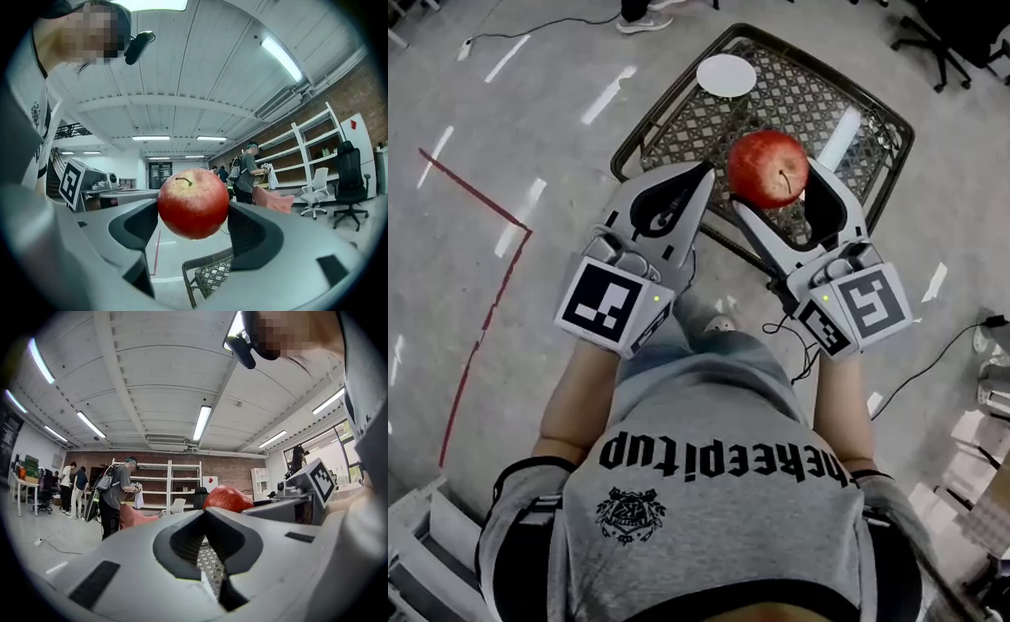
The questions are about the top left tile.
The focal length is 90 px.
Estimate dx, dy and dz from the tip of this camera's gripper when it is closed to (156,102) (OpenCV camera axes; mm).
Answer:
(-767, -1088, 1490)

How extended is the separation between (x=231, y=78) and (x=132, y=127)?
2950 millimetres

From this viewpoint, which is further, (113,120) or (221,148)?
(221,148)

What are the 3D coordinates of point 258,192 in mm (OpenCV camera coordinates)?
(944, 577, 1152)

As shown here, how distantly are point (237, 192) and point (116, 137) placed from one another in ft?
13.246

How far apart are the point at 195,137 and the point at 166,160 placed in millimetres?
2765

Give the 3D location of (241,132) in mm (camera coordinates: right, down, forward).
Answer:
(1961, -922, 3603)

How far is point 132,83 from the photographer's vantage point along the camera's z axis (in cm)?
123.1

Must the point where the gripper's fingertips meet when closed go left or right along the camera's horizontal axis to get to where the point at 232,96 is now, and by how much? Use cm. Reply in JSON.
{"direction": "right", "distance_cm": 87.6}

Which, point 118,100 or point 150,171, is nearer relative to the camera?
point 118,100

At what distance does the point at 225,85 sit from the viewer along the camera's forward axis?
1560 mm

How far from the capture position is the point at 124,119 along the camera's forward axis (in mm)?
2068

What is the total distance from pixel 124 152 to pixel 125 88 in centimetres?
357.4

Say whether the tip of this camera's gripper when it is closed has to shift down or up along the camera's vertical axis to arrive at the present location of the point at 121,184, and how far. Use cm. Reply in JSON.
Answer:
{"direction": "down", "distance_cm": 131.6}

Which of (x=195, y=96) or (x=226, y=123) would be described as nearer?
(x=195, y=96)

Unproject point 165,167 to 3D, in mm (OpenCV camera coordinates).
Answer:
(-1763, 769, 5227)

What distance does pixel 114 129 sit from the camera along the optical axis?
2.362 metres

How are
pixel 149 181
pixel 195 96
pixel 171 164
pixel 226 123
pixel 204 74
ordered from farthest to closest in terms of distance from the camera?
pixel 171 164 → pixel 149 181 → pixel 226 123 → pixel 195 96 → pixel 204 74

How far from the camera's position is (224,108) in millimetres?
2042

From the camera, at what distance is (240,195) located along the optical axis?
1218mm

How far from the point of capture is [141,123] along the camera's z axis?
7.890ft

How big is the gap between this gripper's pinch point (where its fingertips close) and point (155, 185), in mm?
5484

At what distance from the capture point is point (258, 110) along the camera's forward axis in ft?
7.251

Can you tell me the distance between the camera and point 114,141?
2.879 m

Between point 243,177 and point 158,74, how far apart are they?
217.2 cm

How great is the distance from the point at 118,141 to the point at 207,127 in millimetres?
3423

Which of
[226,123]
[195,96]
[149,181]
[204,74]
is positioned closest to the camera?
[204,74]
